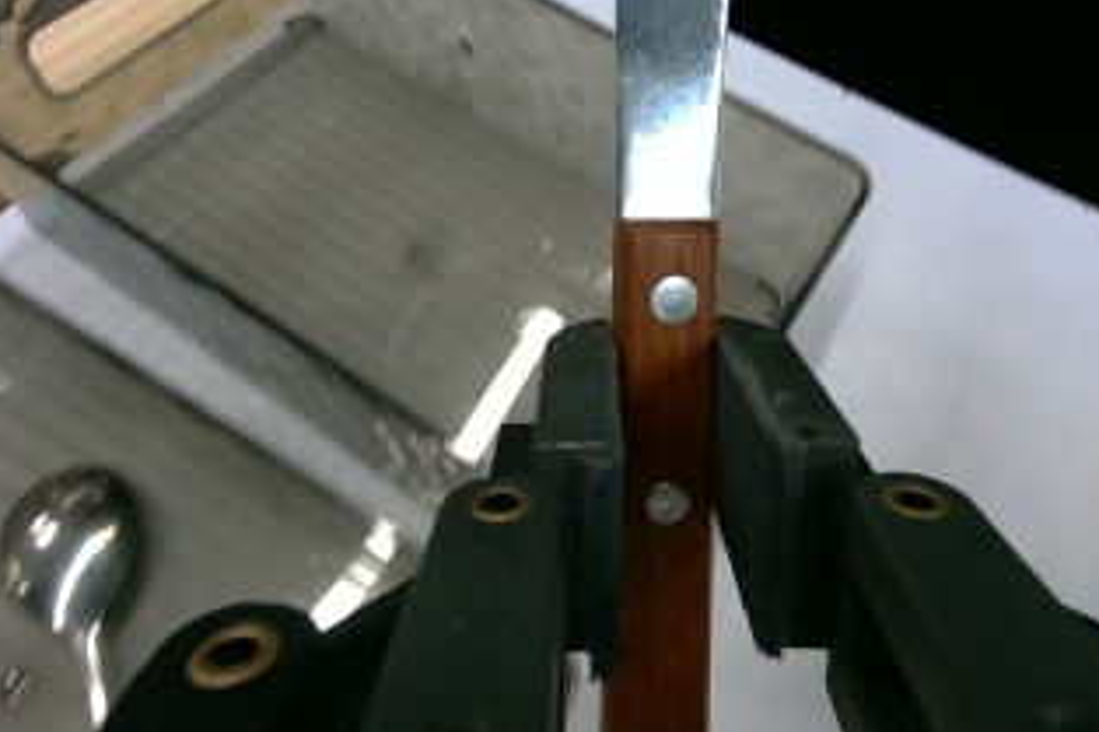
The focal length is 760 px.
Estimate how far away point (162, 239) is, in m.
0.29
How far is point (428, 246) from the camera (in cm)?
29.8
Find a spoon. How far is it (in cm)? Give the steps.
Location: (68, 548)
Endpoints: (2, 578), (112, 600)
Span in pixels = √((112 − 2)² + (600 − 578)²) = 112 px
Real span ≈ 3.2 cm
Depth = focal length × real span / span in pixels = 760 × 3.2 / 112 = 21.7 cm
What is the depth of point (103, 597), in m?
0.22
